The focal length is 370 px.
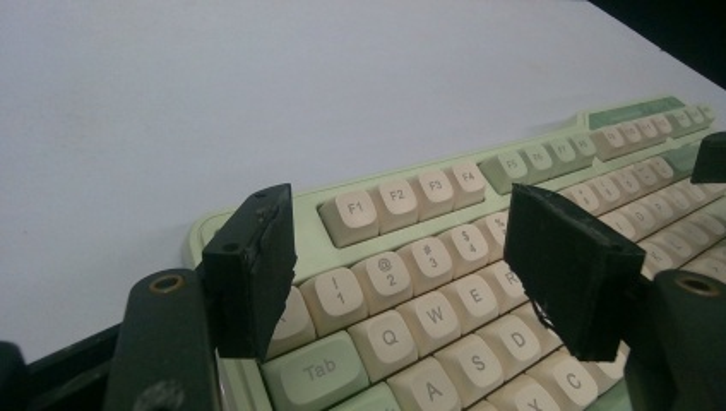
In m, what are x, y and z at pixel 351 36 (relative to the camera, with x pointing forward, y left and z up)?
(0.298, 0.009, 0.136)

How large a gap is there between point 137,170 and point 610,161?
0.250m

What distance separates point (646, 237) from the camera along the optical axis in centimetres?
18.3

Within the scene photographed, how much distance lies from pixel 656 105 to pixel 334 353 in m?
0.298

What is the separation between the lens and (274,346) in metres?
0.107

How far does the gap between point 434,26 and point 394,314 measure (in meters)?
0.307

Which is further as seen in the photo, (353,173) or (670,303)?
(353,173)

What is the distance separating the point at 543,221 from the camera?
8.6cm

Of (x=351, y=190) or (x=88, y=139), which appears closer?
(x=351, y=190)

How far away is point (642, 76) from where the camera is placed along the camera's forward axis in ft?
1.267

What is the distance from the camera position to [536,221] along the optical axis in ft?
0.292

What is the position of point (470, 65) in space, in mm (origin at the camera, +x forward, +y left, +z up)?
(312, -90, 118)

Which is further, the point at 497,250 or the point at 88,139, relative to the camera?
the point at 88,139

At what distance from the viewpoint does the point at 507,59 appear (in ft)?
1.106

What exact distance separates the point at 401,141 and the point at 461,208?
8.0cm

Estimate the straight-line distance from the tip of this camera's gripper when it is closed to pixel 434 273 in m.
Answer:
0.034

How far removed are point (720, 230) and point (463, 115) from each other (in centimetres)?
15.5

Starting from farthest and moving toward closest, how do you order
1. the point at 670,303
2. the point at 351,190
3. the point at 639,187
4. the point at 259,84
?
1. the point at 259,84
2. the point at 639,187
3. the point at 351,190
4. the point at 670,303

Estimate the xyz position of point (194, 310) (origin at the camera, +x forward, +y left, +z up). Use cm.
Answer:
(6.1, 2.8, -1.7)

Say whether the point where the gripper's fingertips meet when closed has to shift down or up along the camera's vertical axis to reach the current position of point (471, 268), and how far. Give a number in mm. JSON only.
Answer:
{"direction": "down", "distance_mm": 22}

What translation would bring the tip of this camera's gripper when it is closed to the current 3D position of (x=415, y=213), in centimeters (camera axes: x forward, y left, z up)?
(3.6, -1.1, -0.1)

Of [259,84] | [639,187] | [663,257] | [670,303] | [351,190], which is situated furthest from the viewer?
[259,84]

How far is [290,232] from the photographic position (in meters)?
0.097

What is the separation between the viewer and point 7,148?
164mm

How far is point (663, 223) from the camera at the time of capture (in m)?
0.189

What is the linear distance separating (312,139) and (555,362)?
15.7cm

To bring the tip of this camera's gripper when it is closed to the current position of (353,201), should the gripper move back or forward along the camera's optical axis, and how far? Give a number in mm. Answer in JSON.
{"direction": "forward", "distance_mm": 26}
